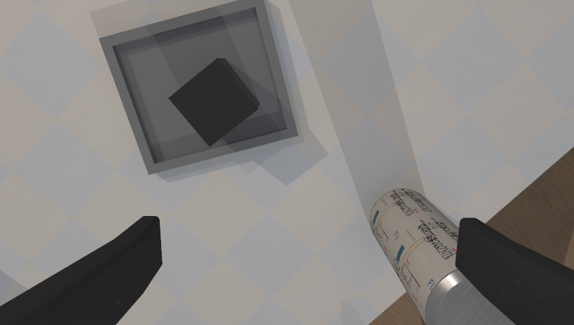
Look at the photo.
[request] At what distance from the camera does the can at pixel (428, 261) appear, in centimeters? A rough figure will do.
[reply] It's roughly 22 cm from the lens.
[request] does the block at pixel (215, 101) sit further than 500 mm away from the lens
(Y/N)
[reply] N.
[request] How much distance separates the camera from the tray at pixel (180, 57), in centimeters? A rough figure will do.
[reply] I'd estimate 29 cm.
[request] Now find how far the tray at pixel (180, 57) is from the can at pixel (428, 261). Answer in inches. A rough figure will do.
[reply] 9 in or so.
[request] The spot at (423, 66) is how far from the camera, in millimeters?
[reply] The spot at (423, 66) sits about 306 mm away.
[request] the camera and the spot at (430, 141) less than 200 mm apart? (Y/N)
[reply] N.
